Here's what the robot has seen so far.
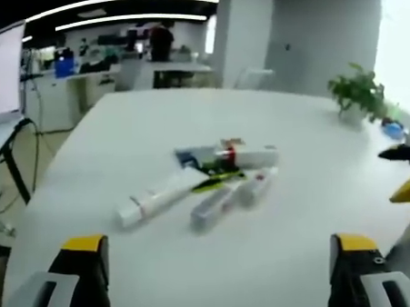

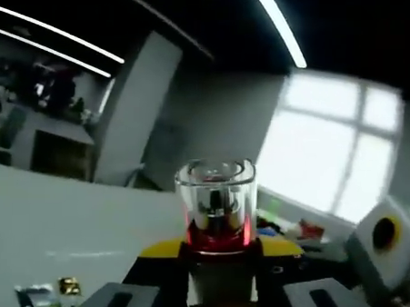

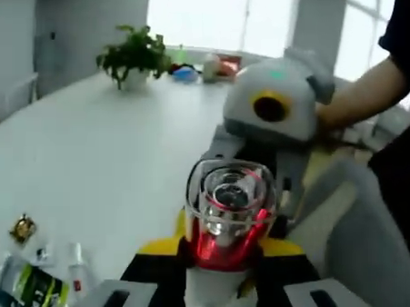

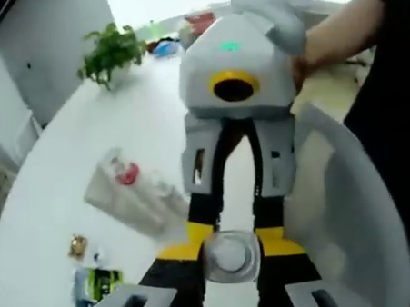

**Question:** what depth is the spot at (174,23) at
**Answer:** That's 181.8 centimeters.

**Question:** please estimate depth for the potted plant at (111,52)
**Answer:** The depth is 74.1 centimeters.

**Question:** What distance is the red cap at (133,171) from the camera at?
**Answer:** It's roughly 29.3 centimeters from the lens.

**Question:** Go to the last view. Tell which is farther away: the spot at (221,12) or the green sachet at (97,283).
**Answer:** The spot at (221,12) is farther.

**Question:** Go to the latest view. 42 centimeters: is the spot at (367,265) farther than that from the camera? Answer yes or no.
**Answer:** No.

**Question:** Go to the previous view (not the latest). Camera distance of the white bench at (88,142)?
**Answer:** The camera is 47.5 centimeters from the white bench at (88,142).

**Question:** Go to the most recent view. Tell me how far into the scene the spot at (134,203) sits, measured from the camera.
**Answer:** The camera is 29.0 centimeters from the spot at (134,203).

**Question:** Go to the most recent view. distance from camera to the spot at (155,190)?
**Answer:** It's roughly 28.3 centimeters from the lens.

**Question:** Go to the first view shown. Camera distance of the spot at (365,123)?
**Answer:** I'd estimate 91.8 centimeters.

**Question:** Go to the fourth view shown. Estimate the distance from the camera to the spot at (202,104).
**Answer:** About 12.3 centimeters.

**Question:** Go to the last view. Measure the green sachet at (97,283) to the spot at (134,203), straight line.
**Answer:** They're about 22.0 centimeters apart.

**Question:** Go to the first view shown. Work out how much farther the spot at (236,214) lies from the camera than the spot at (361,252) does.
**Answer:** About 24.7 centimeters.

